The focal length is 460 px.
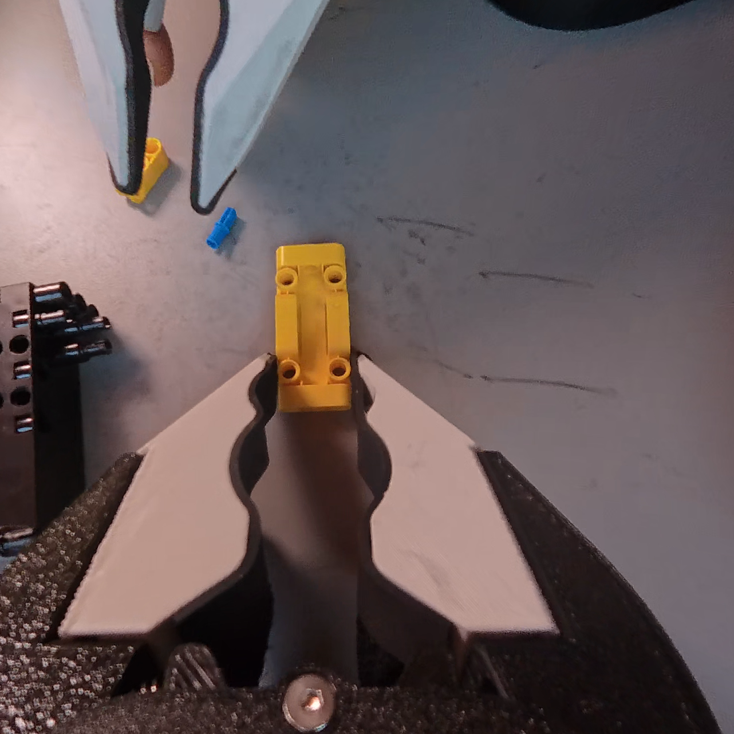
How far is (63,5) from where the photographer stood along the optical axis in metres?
0.11

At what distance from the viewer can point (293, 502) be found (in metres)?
0.14

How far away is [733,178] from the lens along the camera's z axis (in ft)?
0.60

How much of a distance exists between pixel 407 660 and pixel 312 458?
8.1 centimetres

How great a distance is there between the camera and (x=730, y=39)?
20.1 centimetres

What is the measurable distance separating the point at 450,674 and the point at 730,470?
0.14 meters

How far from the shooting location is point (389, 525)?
0.08 m

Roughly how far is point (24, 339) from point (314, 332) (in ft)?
0.29

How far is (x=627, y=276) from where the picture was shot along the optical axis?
0.560 feet

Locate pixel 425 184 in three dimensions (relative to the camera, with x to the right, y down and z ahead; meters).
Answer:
(0.020, -0.065, 0.178)

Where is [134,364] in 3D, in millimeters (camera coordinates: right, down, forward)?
(-81, 0, 152)

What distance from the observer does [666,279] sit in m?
0.17

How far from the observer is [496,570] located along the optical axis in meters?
0.07

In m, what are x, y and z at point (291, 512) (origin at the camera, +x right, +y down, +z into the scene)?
(-0.025, 0.047, 0.141)

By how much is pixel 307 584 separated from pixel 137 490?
0.07 metres

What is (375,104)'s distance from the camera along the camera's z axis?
7.38 inches
